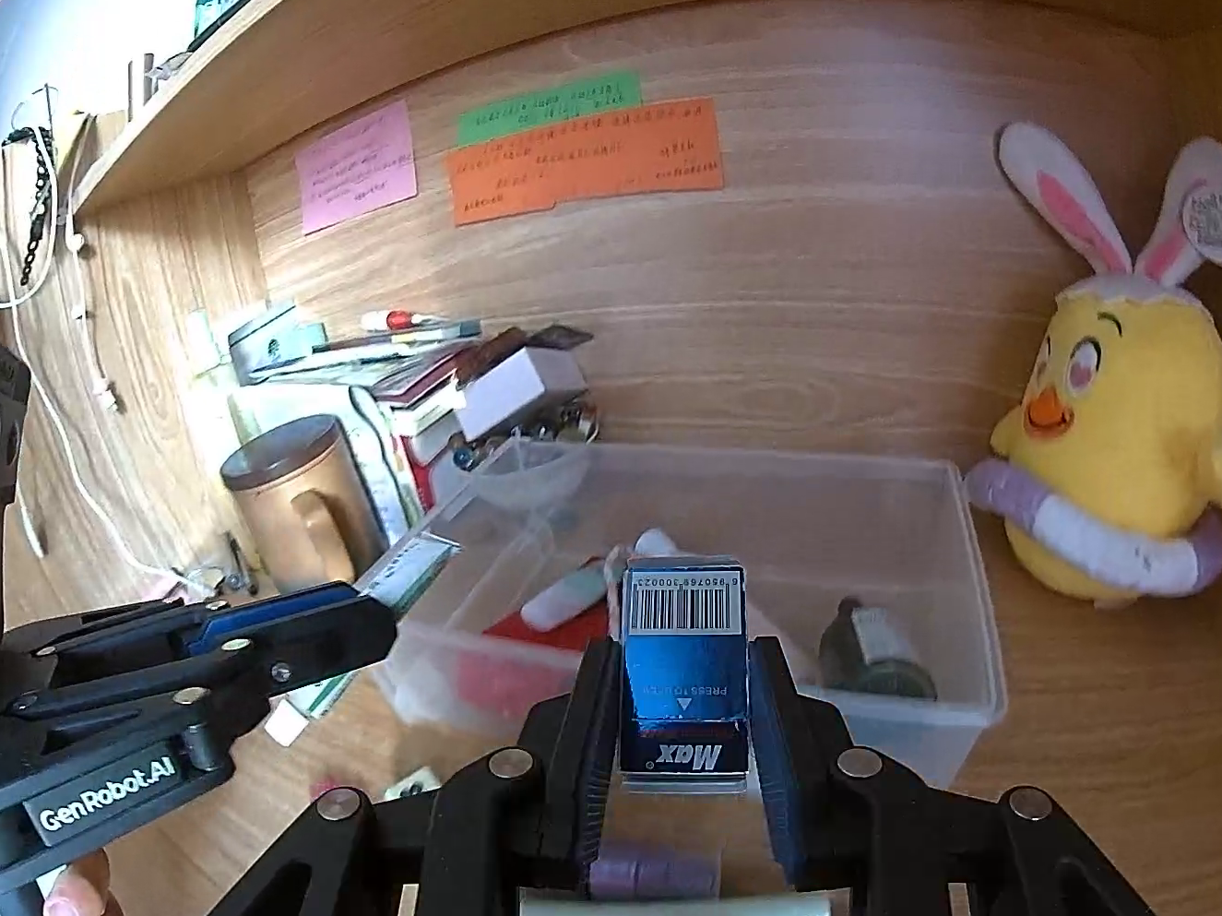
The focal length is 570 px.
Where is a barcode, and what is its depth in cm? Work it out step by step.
Pixel: (683, 608)
Edges: (631, 603), (740, 603)
Size in pixels = 740 - 631 = 109 px
Physical size ~ 2.3 cm
Distance from the camera = focal length * physical size / size in pixels = 570 * 2.3 / 109 = 12.0 cm
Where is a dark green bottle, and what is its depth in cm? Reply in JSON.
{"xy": [873, 651], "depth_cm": 19.7}
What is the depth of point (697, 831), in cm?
19.4
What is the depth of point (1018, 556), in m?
0.282
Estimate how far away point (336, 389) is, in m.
0.306
